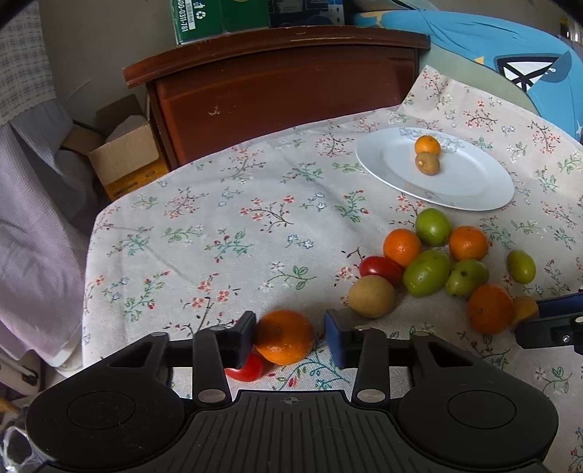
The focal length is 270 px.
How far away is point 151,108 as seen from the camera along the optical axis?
275 mm

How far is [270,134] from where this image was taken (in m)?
0.363

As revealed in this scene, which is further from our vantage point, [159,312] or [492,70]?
[492,70]

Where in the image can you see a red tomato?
[248,369]

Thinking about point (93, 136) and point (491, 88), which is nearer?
point (491, 88)

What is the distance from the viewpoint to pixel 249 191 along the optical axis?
291 mm

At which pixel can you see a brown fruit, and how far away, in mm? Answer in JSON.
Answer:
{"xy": [427, 163], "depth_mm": 265}

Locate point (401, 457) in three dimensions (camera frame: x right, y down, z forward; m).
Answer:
(0.021, 0.041, 0.039)

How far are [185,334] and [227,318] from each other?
0.108 ft

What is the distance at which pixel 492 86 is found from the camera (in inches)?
11.12

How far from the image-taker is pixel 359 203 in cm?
25.6

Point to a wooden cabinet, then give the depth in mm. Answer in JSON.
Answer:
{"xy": [277, 91], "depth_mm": 327}

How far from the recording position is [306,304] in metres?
0.183

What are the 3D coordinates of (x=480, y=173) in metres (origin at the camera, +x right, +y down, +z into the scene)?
(0.240, -0.100, 0.277)

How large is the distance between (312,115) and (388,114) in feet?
0.455

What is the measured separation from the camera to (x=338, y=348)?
10.3cm

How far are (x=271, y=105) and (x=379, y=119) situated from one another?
7.41 inches

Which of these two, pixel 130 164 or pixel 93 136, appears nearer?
pixel 130 164

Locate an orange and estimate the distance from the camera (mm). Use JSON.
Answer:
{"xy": [285, 337], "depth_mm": 136}

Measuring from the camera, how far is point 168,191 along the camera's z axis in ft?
1.015

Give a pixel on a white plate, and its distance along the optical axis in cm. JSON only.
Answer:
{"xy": [474, 189], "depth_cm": 25.2}

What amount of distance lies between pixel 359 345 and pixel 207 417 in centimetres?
6.6
